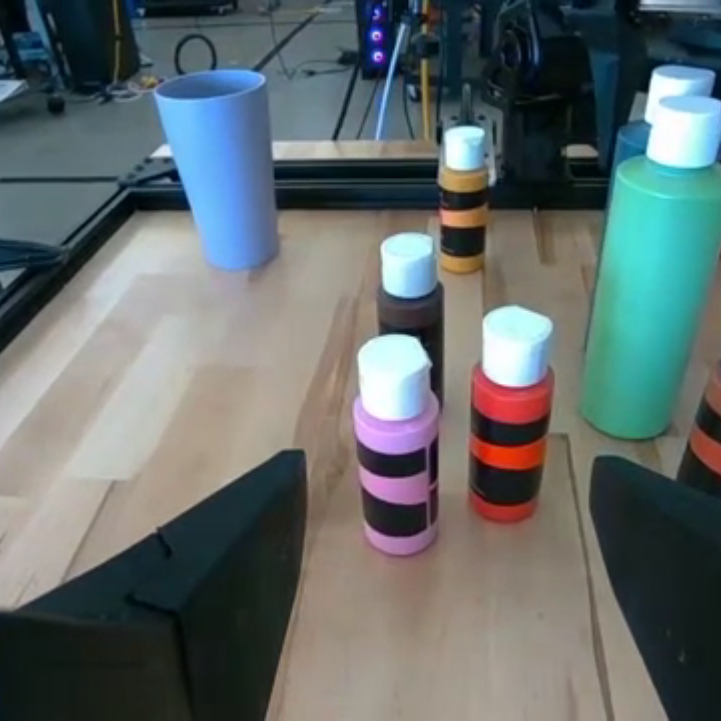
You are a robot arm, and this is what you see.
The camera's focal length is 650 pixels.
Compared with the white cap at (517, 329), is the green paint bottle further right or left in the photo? right
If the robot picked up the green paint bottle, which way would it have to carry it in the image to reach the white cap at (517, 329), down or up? down
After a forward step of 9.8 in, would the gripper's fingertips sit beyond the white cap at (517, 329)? Yep
